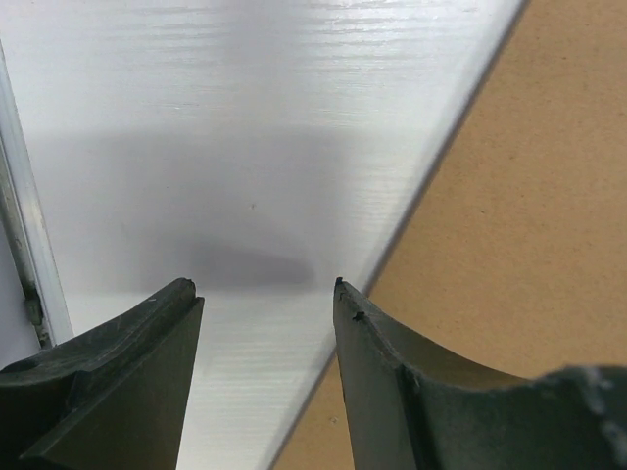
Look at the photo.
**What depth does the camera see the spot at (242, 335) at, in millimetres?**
169

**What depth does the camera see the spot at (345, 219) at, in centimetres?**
15.0

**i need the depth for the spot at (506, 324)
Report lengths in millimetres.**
175

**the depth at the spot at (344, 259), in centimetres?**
15.7

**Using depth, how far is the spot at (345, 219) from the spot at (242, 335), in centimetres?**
6.3

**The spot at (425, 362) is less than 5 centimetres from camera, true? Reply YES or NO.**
NO.

